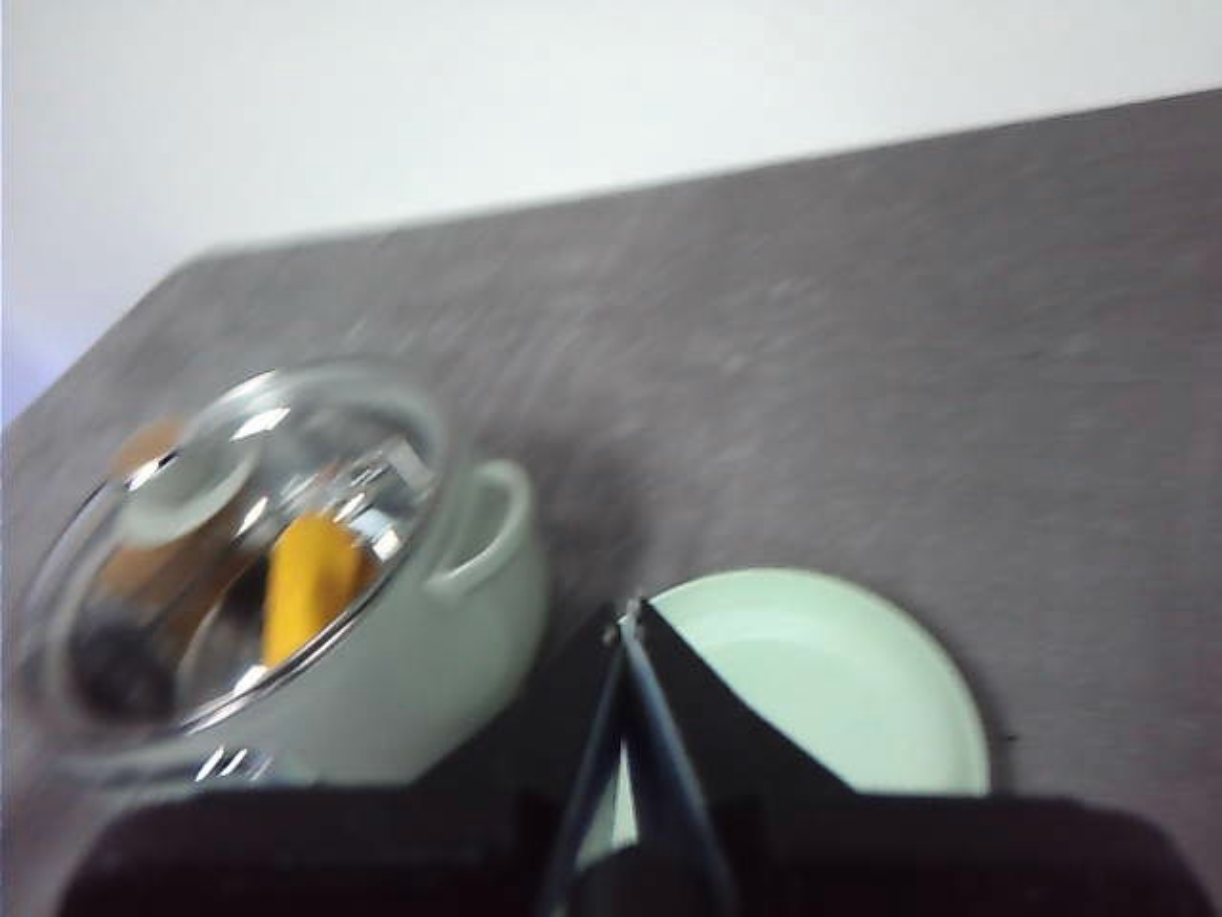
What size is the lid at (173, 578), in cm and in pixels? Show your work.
Physical size ≈ 22.0 cm
Endpoints: (25, 669), (436, 419)
Size in pixels = √((436 − 25)² + (669 − 419)²) = 481 px
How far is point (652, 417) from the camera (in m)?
0.59
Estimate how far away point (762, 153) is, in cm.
78.6
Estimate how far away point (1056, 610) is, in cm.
39.8
